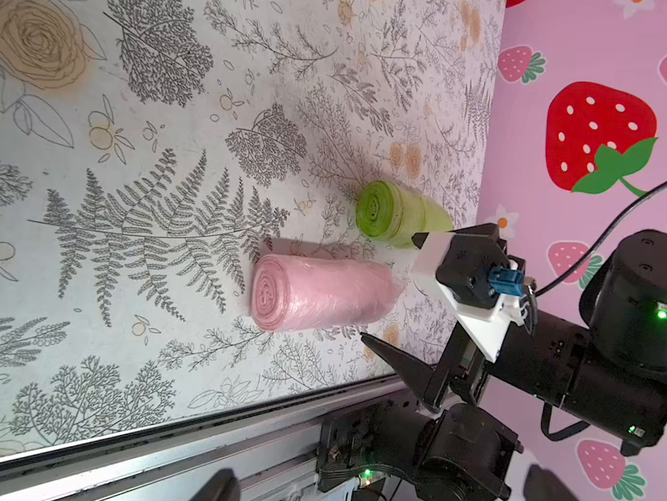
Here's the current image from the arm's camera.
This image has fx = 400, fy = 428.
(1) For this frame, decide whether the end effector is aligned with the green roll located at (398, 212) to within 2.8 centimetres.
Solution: No.
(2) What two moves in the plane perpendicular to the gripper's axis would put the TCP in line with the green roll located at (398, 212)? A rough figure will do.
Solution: It's 1 centimetre to the right and 5 centimetres down.
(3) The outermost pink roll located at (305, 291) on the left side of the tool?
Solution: Yes.
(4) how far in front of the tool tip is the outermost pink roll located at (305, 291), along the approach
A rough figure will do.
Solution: Estimated 19 centimetres.
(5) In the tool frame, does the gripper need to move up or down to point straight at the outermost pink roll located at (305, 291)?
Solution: Go down.
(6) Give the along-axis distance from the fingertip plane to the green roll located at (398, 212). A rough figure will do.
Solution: That'd be 29 centimetres.
